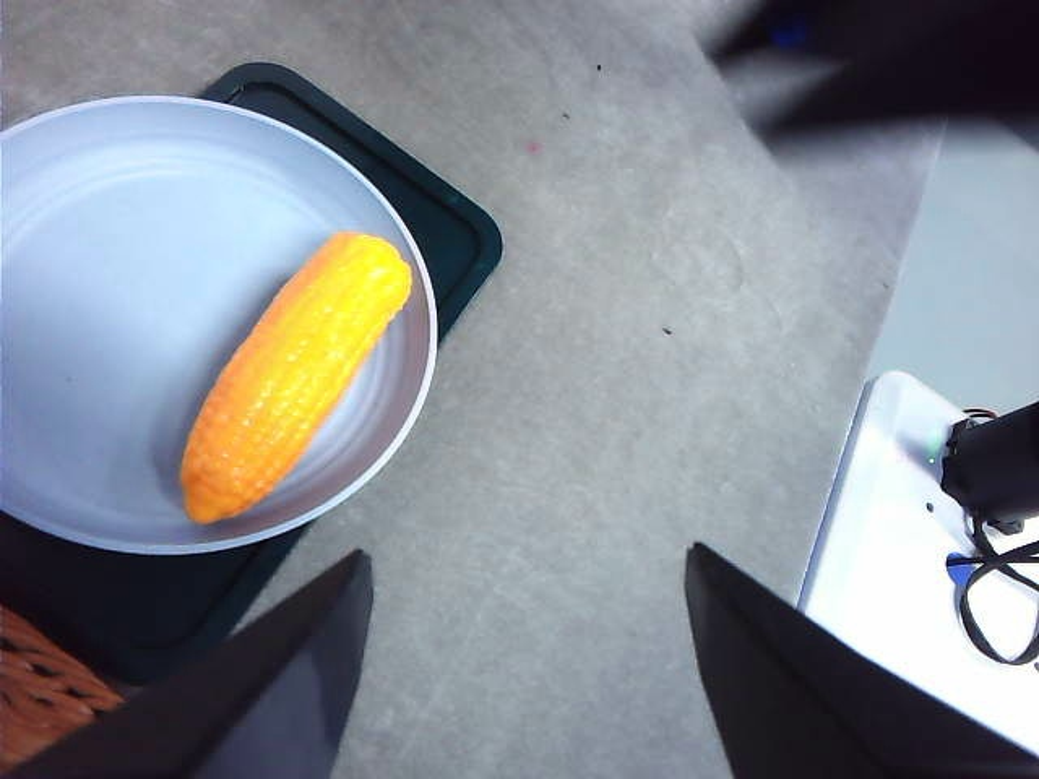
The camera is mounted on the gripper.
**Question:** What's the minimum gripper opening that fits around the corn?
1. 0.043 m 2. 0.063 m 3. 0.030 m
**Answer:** 1. 0.043 m

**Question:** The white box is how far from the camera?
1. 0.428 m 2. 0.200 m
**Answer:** 1. 0.428 m

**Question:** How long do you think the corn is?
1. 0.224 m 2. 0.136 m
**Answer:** 2. 0.136 m

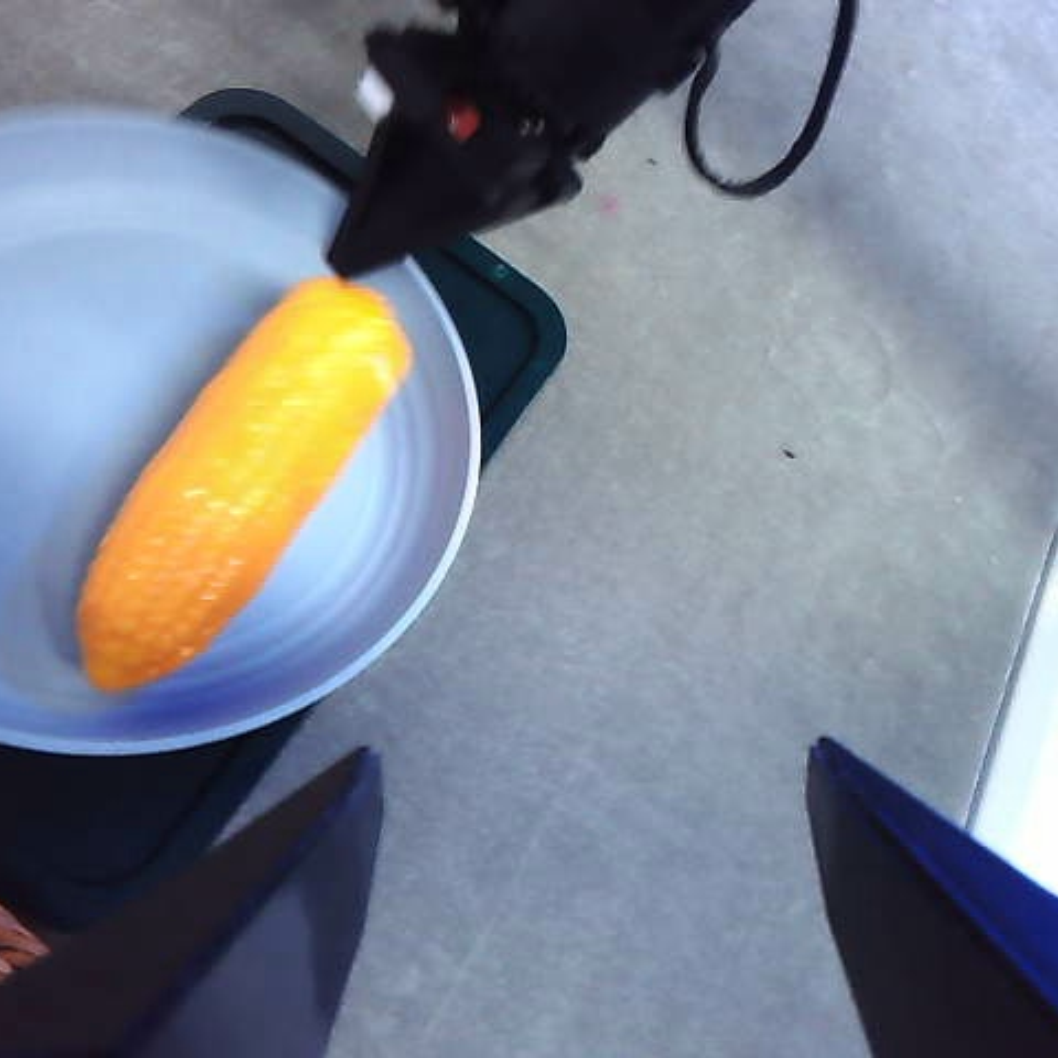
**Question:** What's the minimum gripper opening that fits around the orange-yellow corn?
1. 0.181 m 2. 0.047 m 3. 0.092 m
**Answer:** 2. 0.047 m

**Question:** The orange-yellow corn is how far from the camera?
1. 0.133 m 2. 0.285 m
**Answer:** 2. 0.285 m

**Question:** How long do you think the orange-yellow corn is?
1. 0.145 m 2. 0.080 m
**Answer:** 1. 0.145 m

